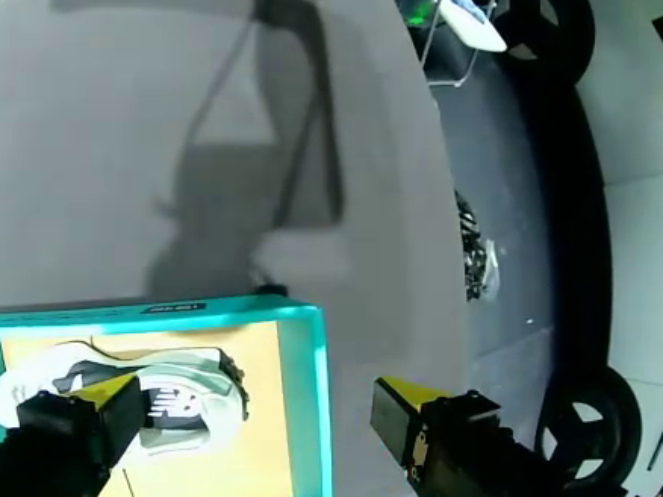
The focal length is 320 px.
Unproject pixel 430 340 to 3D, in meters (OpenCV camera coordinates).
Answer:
(0.142, 0.124, 0.422)

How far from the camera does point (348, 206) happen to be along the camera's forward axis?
1.285ft

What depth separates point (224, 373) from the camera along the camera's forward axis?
0.281 m

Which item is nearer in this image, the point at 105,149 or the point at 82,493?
the point at 82,493

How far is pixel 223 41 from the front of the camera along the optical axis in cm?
35.4

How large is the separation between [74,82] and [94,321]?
1.108ft

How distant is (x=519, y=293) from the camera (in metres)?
1.604

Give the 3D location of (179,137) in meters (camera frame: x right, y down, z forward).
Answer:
(-0.171, -0.133, 0.326)

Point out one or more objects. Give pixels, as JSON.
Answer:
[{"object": "white shoe", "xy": [189, 391]}]

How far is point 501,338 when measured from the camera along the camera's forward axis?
1.531 metres

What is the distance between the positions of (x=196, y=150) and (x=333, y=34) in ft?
0.939

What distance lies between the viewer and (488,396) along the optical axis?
149.3 cm

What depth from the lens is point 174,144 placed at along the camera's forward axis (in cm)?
32.3

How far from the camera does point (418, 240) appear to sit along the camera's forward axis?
0.425 m

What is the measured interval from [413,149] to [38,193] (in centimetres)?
50.1

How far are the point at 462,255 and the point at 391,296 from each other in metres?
0.141

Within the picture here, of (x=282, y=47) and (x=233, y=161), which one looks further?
(x=282, y=47)

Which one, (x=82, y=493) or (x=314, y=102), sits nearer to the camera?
(x=82, y=493)
